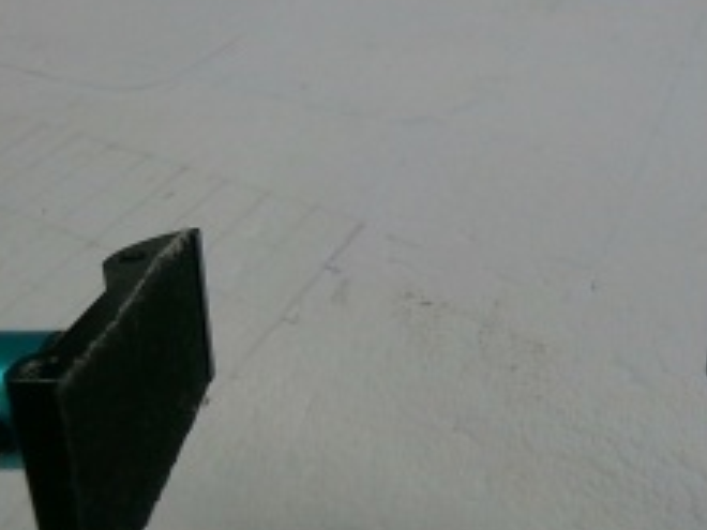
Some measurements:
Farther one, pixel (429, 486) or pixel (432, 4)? pixel (432, 4)
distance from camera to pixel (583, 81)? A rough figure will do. 293 mm
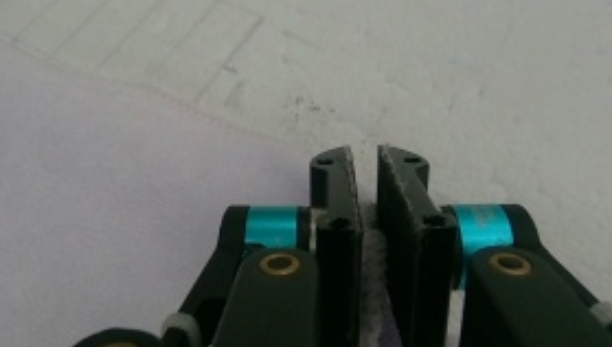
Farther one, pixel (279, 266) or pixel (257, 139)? pixel (257, 139)
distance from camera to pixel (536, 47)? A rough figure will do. 146 mm
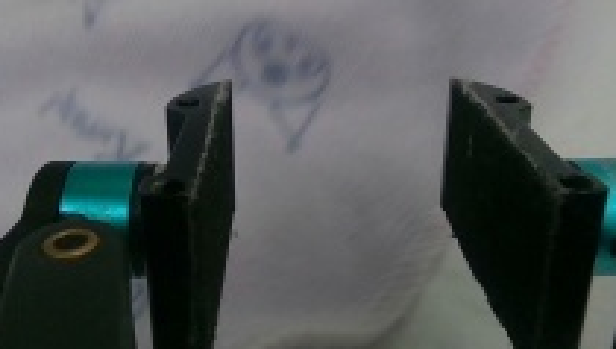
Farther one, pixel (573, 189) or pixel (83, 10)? pixel (83, 10)
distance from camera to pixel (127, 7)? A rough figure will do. 135 mm
